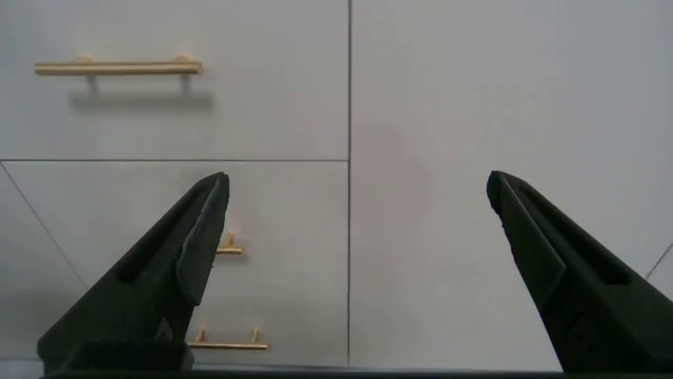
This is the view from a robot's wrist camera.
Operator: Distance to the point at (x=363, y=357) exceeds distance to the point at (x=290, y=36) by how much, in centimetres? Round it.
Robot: 40
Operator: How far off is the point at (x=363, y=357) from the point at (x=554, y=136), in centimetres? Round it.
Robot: 55
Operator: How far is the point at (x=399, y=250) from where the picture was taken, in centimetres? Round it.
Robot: 50
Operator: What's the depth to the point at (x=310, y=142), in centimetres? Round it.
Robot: 38
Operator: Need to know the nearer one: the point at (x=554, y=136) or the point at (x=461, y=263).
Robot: point at (x=554, y=136)
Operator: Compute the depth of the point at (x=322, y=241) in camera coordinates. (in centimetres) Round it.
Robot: 48
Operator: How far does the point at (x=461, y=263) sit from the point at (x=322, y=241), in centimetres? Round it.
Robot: 22
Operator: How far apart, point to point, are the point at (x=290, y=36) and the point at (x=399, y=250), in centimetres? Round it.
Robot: 32
